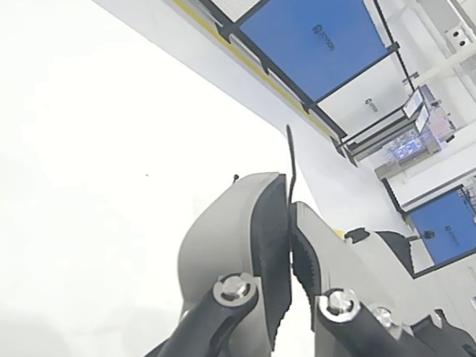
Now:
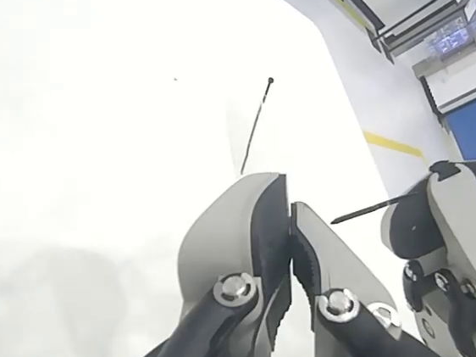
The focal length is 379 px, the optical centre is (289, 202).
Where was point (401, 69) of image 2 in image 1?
[364, 172]
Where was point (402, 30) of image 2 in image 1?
[363, 139]
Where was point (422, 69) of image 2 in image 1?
[383, 172]
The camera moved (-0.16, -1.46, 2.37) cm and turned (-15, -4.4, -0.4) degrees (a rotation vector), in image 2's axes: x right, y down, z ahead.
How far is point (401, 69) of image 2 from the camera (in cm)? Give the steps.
Same point in image 1: (364, 172)
Lens distortion: small
With the camera's turn undone = (364, 172) rotated by (15, 4.4, 0.4) degrees = (401, 67)
Parallax in y = 67 - 69 = -2 px, too small to triangulate
Depth by eye ≈ 351.4 cm
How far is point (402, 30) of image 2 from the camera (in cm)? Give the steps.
Same point in image 1: (363, 139)
Lens distortion: small
With the camera's turn undone = (363, 139) rotated by (15, 4.4, 0.4) degrees = (402, 28)
Parallax in y = 28 - 30 = -2 px, too small to triangulate
Depth by eye ≈ 316.8 cm
